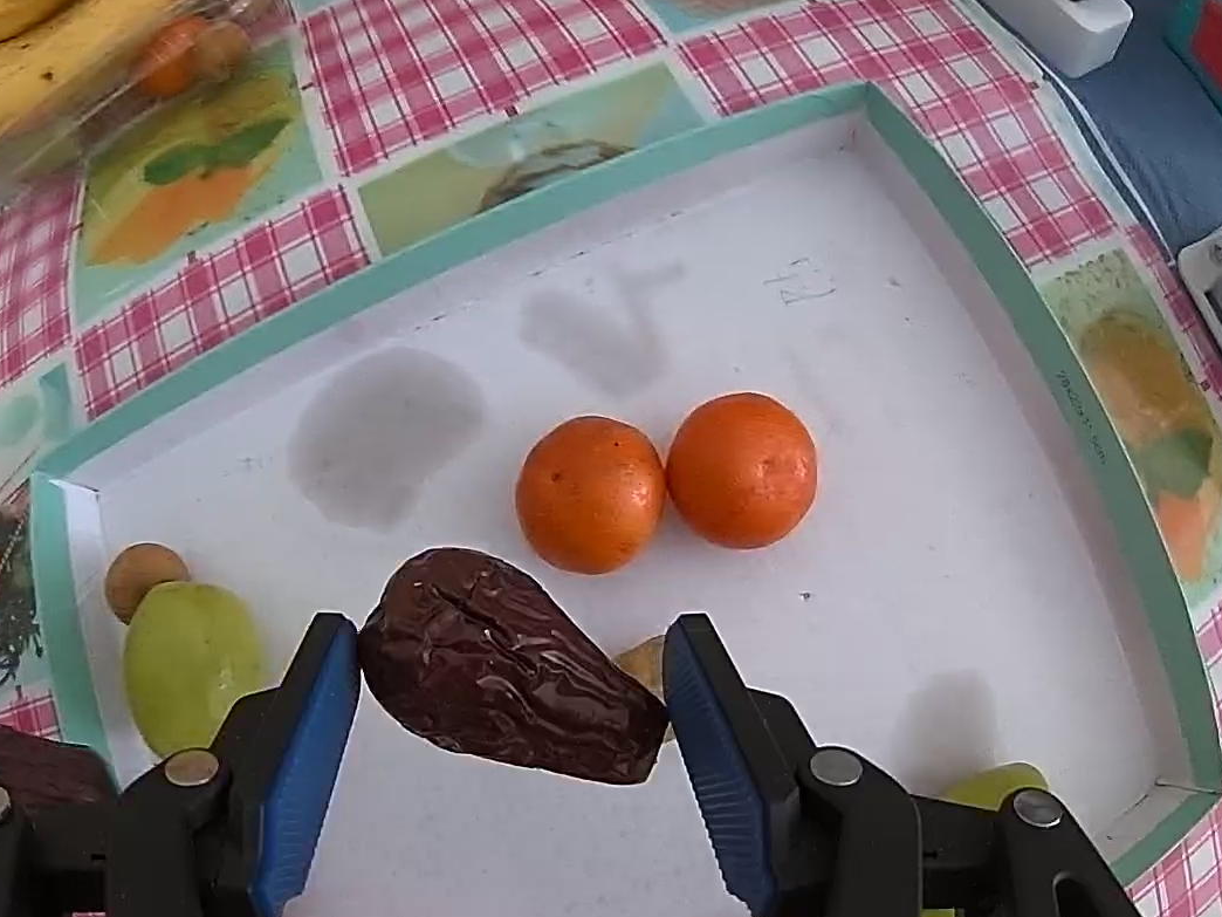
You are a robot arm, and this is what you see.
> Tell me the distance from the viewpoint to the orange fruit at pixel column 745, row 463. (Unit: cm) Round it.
15 centimetres
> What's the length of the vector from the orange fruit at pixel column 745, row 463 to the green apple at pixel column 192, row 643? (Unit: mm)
135 millimetres
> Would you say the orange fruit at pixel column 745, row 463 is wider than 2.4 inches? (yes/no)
No
